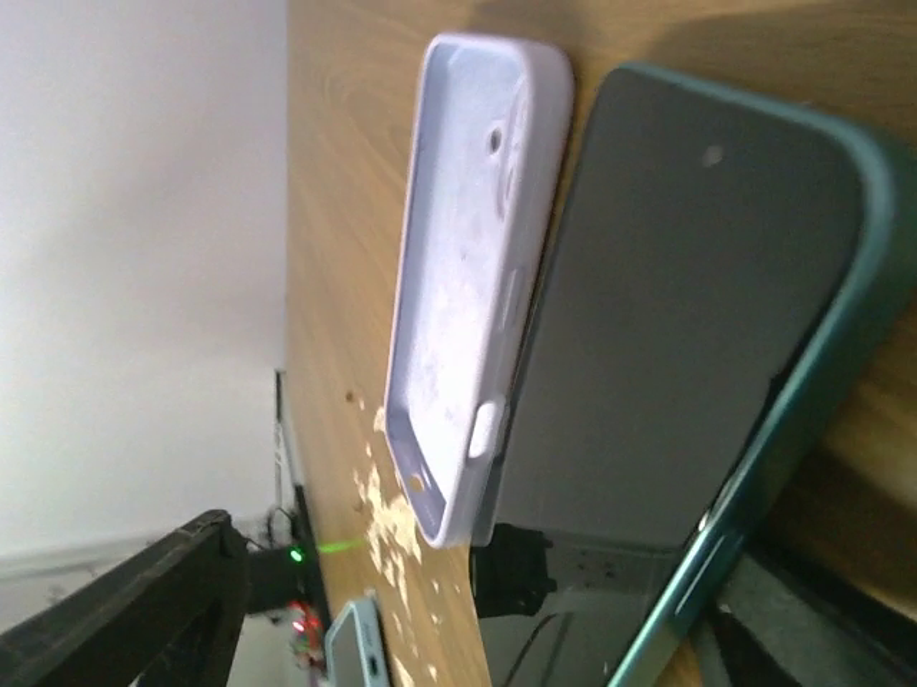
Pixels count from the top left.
Input: Are the gripper fingertips closer than 3 cm to the phone at (731, 271)? Reply YES or NO.
Output: NO.
Input: teleop check: sideways distance from claw to the case at (492, 122)?
Output: Right 0.8 cm.
Input: distance camera the case at (492, 122)
Output: 15.1 cm.
Input: To center the gripper's aim on the case at (492, 122), which vertical direction in the camera picture?
Output: Up.
